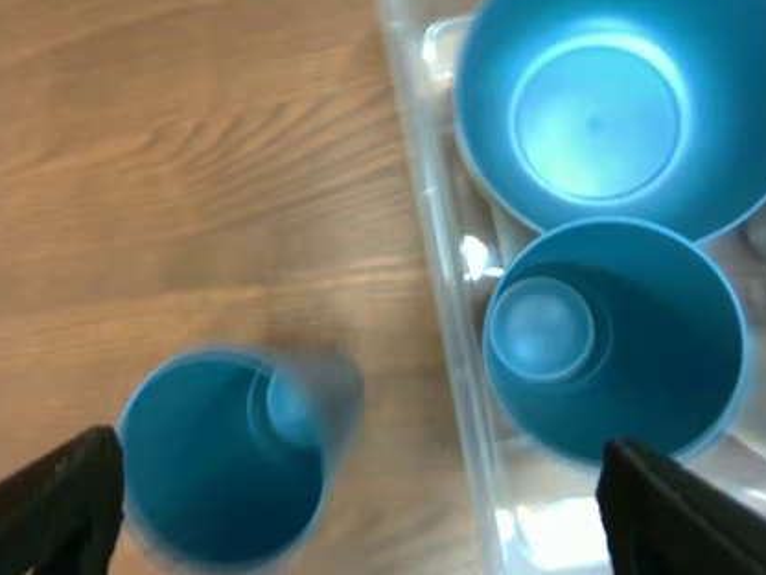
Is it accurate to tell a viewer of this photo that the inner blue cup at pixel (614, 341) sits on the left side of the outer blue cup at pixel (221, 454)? no
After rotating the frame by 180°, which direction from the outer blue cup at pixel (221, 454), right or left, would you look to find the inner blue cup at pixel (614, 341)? left
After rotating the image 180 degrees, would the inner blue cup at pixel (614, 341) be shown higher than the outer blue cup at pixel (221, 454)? no
